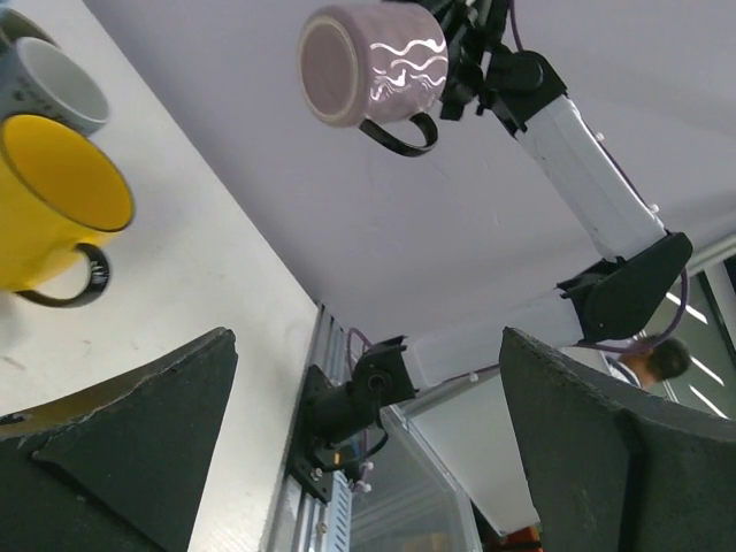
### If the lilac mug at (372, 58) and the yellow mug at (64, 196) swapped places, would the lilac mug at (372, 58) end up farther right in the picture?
No.

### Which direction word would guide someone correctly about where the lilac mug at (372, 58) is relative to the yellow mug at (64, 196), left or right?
Right.

